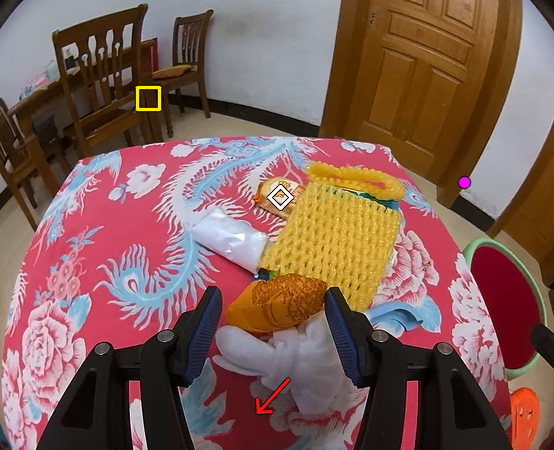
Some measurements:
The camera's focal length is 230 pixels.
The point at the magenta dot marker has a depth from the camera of 1.005 m.
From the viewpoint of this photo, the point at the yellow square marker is 0.995 m away.
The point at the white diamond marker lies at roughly 0.225 m from the camera.
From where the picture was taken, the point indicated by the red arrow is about 0.116 m away.
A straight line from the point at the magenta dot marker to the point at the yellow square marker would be 1.888 m long.
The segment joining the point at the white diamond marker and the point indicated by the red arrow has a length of 0.188 m.
